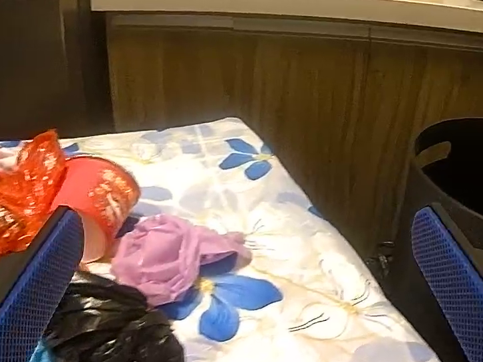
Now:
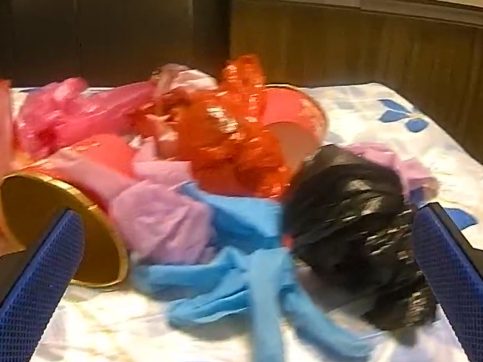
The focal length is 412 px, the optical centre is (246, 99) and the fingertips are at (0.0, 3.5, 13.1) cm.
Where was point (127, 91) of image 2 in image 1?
out of view
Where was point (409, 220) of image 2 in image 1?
[135, 333]
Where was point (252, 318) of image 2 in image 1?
out of view
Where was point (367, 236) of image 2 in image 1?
[97, 346]
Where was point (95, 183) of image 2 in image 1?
out of view
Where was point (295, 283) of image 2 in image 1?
out of view
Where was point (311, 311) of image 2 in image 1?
out of view
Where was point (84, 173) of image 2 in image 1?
out of view
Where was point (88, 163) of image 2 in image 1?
out of view
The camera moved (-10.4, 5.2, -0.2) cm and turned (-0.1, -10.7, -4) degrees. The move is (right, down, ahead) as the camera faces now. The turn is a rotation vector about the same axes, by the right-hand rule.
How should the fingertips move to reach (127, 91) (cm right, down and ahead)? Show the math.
In image 1: out of view, so can't triangulate
Depth ≈ 29.9 cm
Right of the camera ≈ -8.9 cm
Down from the camera ≈ -0.6 cm
Offset = (right, down, depth) − fingertips = (-8.9, -0.6, 29.9) − (0.0, 3.5, 13.1) = (-8.9, -4.1, 16.8) cm
Between the fingers? no
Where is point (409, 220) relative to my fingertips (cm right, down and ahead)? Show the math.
In image 1: (135, 333)
Lens distortion: too large to triangulate
Depth ≈ 17.8 cm
Right of the camera ≈ 7.7 cm
Down from the camera ≈ 5.7 cm
Offset = (right, down, depth) − fingertips = (7.7, 5.7, 17.8) − (0.0, 3.5, 13.1) = (7.7, 2.2, 4.7) cm
Between the fingers? no
